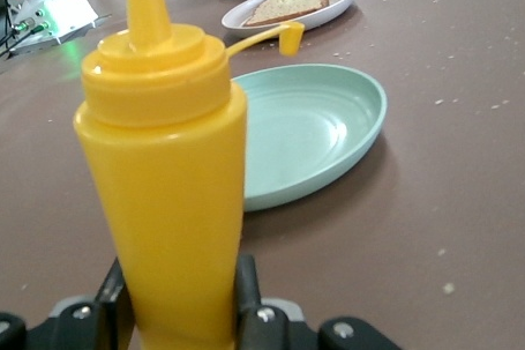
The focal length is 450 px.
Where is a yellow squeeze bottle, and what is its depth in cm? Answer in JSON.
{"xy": [159, 121], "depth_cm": 9.6}
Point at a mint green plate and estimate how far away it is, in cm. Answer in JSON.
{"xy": [315, 114], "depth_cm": 37.4}
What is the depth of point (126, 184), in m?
0.102
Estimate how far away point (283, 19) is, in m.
0.602
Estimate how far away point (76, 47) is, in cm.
92.6
